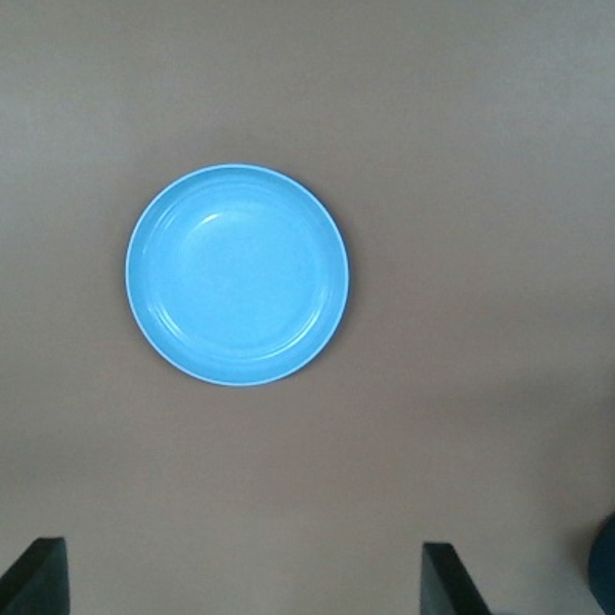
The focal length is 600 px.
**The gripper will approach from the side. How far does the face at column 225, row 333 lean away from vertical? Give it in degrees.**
89°

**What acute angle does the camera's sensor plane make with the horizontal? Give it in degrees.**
11°

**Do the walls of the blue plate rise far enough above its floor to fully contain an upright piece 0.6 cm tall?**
yes

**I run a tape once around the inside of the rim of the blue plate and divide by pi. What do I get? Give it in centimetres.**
18.9 cm

